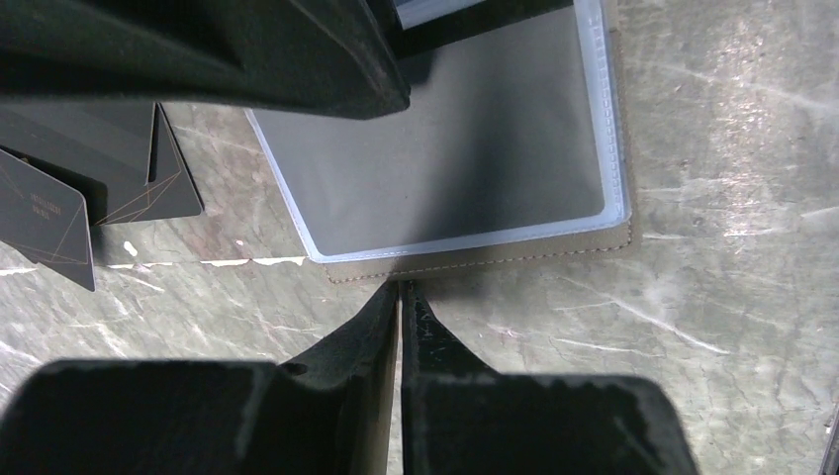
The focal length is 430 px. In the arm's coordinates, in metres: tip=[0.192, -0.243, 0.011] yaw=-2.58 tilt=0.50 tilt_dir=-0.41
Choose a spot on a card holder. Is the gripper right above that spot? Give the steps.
Card holder: at (475, 259)
Going straight down, the gripper lands at: (403, 285)
Gap right in the picture ≈ 0.026 m
Gap up in the picture ≈ 0.018 m
Picture right, in the arm's axes = (cos(yaw), sin(yaw)) = (cos(-2.58), sin(-2.58)) = (-0.846, -0.533)
Picture up, in the arm's axes = (-sin(yaw), cos(yaw)) = (0.533, -0.846)
Move = gap right * picture right + gap up * picture up = 0.026 * (-0.846, -0.533) + 0.018 * (0.533, -0.846) = (-0.012, -0.029) m
Target = tip + move = (0.192, -0.243) + (-0.012, -0.029) = (0.180, -0.272) m
Length of the move = sqrt((-0.012)^2 + (-0.029)^2) = 0.031 m
Lined up (within 0.02 m)? 0.031 >= 0.02, so no
